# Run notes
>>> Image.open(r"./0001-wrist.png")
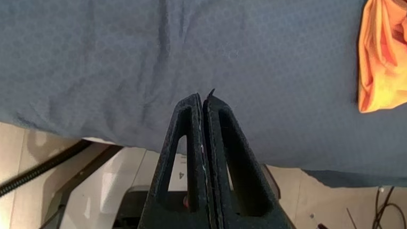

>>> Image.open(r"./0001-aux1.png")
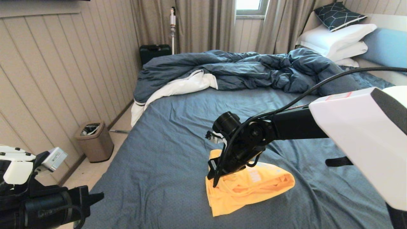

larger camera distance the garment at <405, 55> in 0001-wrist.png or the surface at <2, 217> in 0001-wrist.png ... the surface at <2, 217> in 0001-wrist.png
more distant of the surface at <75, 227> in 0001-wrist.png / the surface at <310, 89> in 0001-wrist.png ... the surface at <75, 227> in 0001-wrist.png
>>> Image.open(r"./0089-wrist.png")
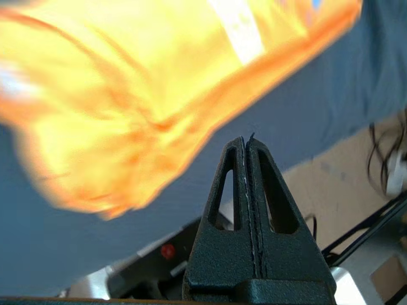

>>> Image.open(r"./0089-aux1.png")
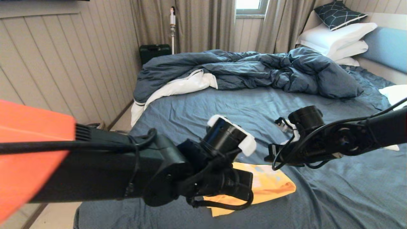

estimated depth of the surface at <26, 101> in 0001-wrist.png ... 26.5 centimetres
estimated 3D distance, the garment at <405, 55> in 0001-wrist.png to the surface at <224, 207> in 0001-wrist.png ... 35.8 centimetres
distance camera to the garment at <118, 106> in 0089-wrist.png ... 21.4 centimetres
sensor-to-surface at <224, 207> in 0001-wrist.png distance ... 8.5 centimetres
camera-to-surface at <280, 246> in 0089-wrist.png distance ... 7.6 centimetres
